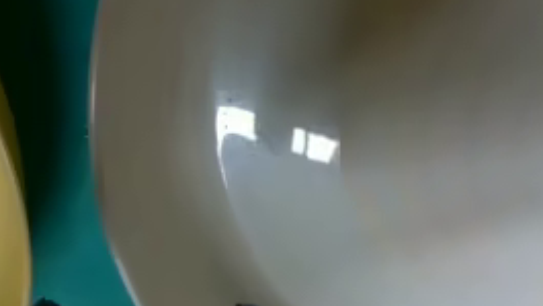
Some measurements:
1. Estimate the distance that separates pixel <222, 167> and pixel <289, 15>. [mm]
Approx. 29 millimetres
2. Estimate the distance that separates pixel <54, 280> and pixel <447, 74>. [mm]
Approx. 89 millimetres
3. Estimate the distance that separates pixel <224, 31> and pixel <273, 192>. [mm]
Approx. 31 millimetres
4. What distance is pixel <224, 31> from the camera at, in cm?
Approx. 10.1 centimetres
